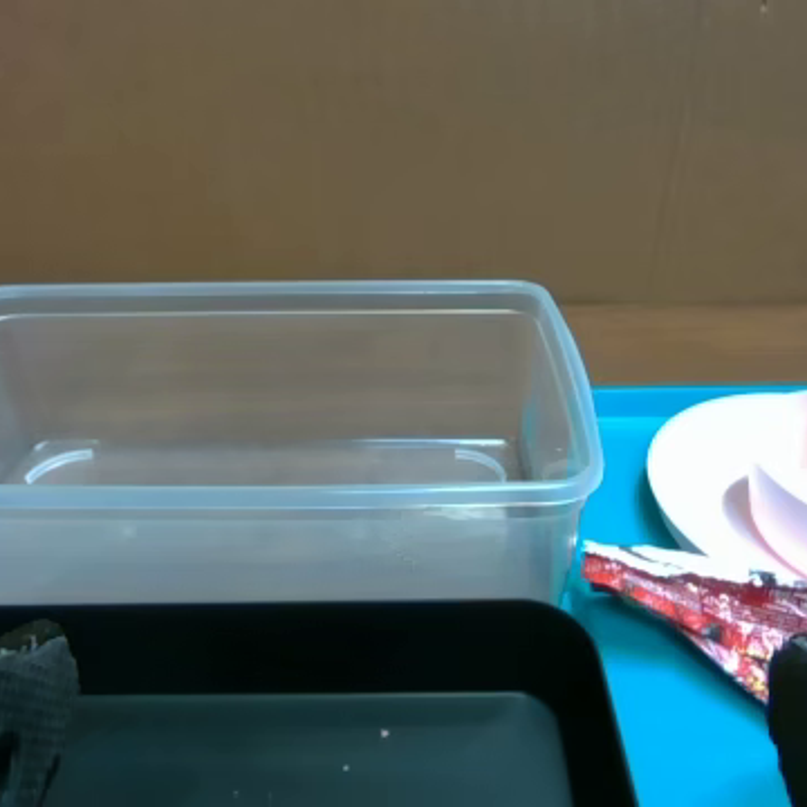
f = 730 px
The lateral offset of the red wrapper near 734,608 from the gripper fingertips is 12.0cm right.
